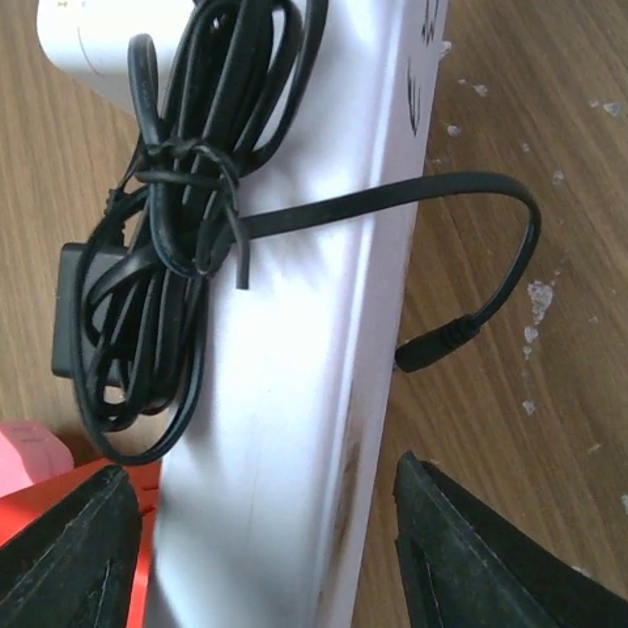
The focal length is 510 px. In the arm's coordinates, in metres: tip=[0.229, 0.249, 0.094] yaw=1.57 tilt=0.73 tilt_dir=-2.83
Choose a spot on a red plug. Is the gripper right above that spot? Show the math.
Red plug: pixel (11, 521)
Where the gripper would land: (267, 491)
Error right in the image ≈ -0.071 m
Error up in the image ≈ -0.010 m
Image right, in the arm's axes = (cos(yaw), sin(yaw)) = (cos(1.57), sin(1.57)) = (0.001, 1.000)
Image up, in the arm's axes = (-sin(yaw), cos(yaw)) = (-1.000, 0.001)
Move = error right × image right + error up × image up = -0.071 × (0.001, 1.000) + (-0.010) × (-1.000, 0.001) = (0.010, -0.071) m
New position = tip + move = (0.229, 0.249) + (0.010, -0.071) = (0.239, 0.178) m
Distance to move = √(0.010² + (-0.071)²) = 0.072 m
Lined up (within 0.02 m)? 0.072 ≥ 0.02, so no
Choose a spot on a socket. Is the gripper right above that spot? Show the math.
Socket: pixel (289, 327)
Where the gripper would land: (267, 491)
Error right in the image ≈ 0.011 m
Error up in the image ≈ 0.026 m
Image right, in the arm's axes = (cos(yaw), sin(yaw)) = (cos(1.57), sin(1.57)) = (0.001, 1.000)
Image up, in the arm's axes = (-sin(yaw), cos(yaw)) = (-1.000, 0.001)
Move = error right × image right + error up × image up = 0.011 × (0.001, 1.000) + 0.026 × (-1.000, 0.001) = (-0.026, 0.011) m
New position = tip + move = (0.229, 0.249) + (-0.026, 0.011) = (0.203, 0.260) m
Distance to move = √((-0.026)² + 0.011²) = 0.028 m
Lined up (within 0.02 m)? 0.028 ≥ 0.02, so no
